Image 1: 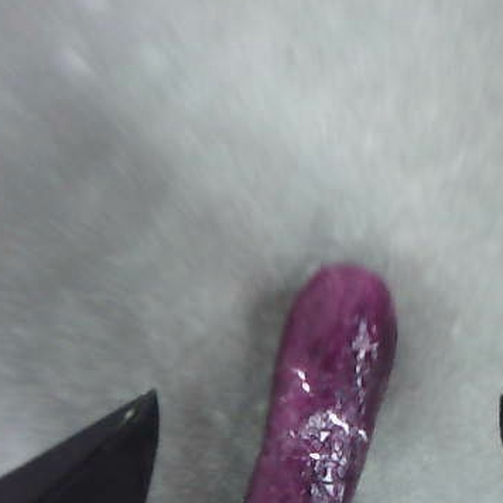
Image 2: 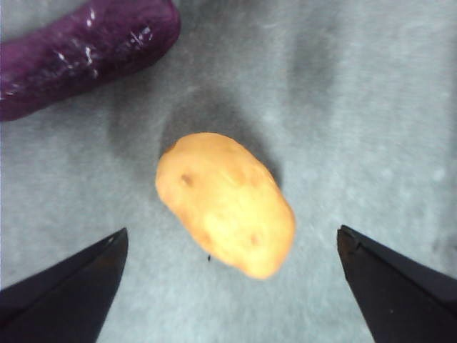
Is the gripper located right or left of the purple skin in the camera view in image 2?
right

